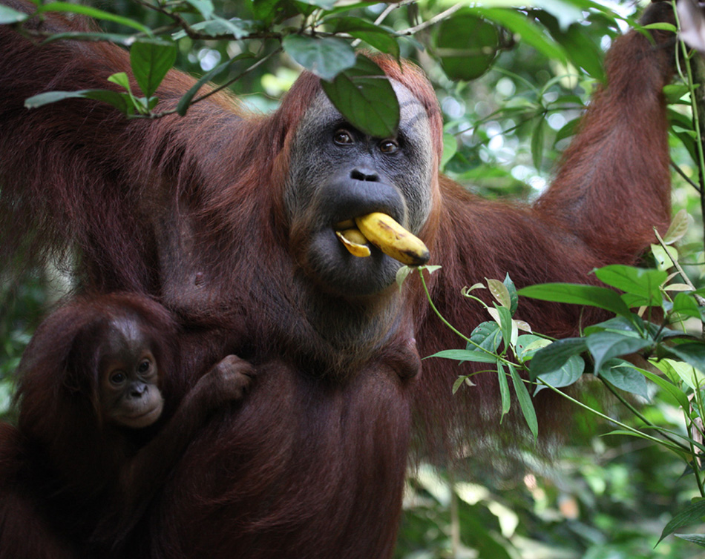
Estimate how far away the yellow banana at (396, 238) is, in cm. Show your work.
Endpoints: (362, 216), (425, 263)
Actual size ≈ 9.2 cm
Apparent size = √((425 − 362)² + (263 − 216)²) = 79 px
Focal length ≈ 2600 px
Depth = focal length × actual size ÷ apparent size = 2600 × 9.2 ÷ 79 = 302.8 cm
